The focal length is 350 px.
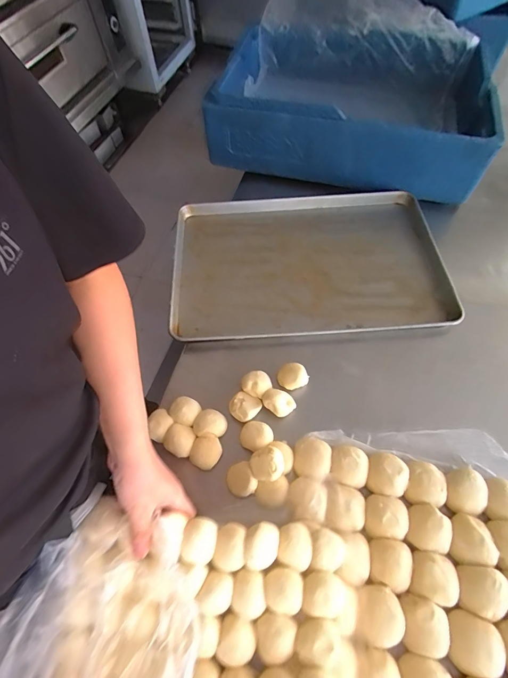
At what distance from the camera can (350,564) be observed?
490mm

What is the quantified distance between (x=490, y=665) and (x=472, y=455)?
0.27 metres

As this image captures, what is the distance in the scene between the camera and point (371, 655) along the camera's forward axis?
17.50 inches

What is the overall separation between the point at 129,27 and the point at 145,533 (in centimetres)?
269.8

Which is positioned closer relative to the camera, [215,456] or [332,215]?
[215,456]

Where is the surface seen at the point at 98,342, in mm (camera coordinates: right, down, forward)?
(-189, 5, 421)

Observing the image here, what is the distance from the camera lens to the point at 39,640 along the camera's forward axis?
1.236ft

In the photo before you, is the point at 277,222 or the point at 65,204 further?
the point at 277,222

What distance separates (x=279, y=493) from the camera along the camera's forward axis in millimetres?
529

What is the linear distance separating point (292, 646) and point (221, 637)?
0.09 metres

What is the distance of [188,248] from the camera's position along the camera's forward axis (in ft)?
2.72

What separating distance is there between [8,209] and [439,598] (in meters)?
0.64

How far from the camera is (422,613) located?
46.3 centimetres

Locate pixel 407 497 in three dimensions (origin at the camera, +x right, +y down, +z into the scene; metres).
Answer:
(0.244, 0.251, 0.549)

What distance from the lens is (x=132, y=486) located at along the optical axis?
430 mm

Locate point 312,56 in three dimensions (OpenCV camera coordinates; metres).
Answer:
(0.183, -0.878, 1.073)

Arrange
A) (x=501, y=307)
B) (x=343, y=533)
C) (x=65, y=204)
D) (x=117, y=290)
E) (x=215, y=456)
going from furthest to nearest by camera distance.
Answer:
(x=501, y=307) > (x=215, y=456) > (x=343, y=533) > (x=117, y=290) > (x=65, y=204)

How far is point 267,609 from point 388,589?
172 mm

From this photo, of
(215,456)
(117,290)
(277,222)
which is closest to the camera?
(117,290)

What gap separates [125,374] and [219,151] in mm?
738

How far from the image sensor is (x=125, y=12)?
1.97 metres

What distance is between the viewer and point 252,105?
2.669 feet

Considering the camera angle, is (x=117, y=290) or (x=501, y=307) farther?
(x=501, y=307)
